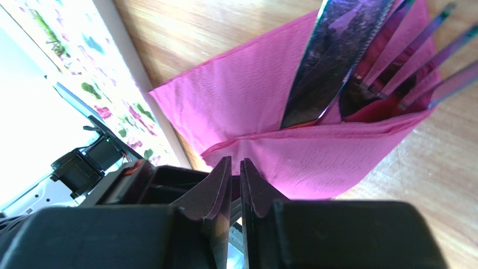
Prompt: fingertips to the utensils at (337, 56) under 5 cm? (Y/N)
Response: N

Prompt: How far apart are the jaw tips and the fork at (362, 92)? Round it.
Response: The separation between the fingertips and the fork at (362, 92) measures 8 cm.

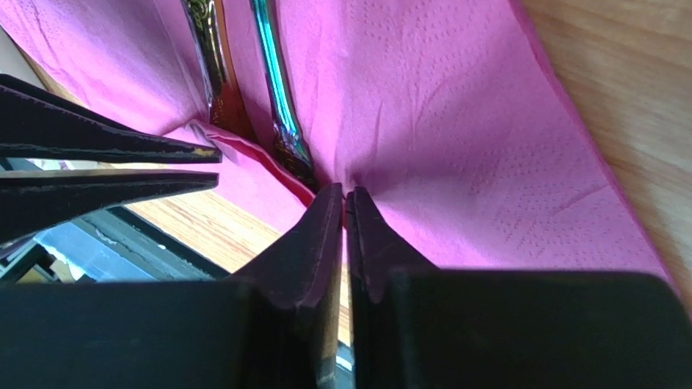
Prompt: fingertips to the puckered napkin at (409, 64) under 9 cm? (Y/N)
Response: Y

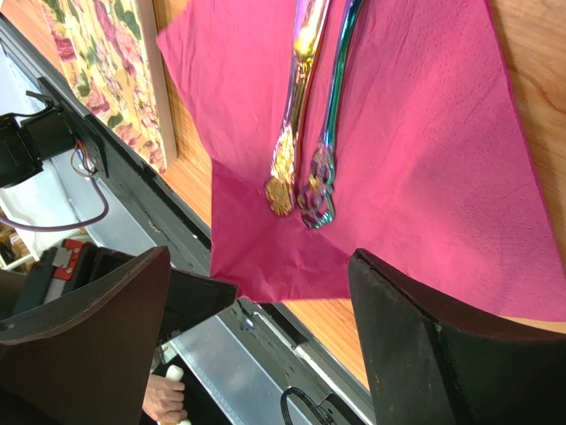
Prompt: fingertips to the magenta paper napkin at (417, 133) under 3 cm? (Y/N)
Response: N

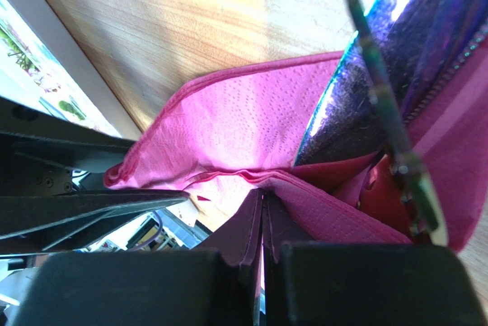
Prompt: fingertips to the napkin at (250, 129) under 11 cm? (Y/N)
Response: Y

